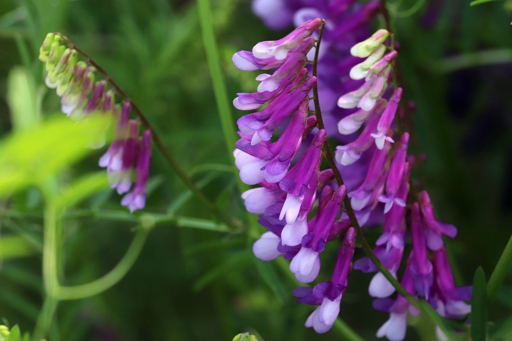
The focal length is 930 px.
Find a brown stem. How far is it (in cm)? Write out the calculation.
Pixel: (156, 138)
Edges: (56, 32), (232, 228)
Size in the image = sqrt((232 - 56)^2 + (228 - 32)^2) = 263 px
Real size ≈ 5.1 cm
Depth = focal length * real size / size in the image = 930 * 5.1 / 263 = 18.0 cm
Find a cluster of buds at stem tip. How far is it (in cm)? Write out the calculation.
Pixel: (100, 101)
Edges: (48, 33), (145, 203)
Size in the image = sqrt((145 - 48)^2 + (203 - 33)^2) = 196 px
Real size ≈ 3.6 cm
Depth = focal length * real size / size in the image = 930 * 3.6 / 196 = 17.1 cm
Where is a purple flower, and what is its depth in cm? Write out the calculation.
Pixel: (329, 289)
Edges: (312, 326), (354, 230)
Size in the image = sqrt((354 - 312)^2 + (326 - 230)^2) = 105 px
Real size ≈ 1.7 cm
Depth = focal length * real size / size in the image = 930 * 1.7 / 105 = 15.1 cm
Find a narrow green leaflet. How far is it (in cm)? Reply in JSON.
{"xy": [479, 310], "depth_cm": 15.3}
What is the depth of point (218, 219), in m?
0.193
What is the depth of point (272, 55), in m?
0.145
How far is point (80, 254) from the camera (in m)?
0.265
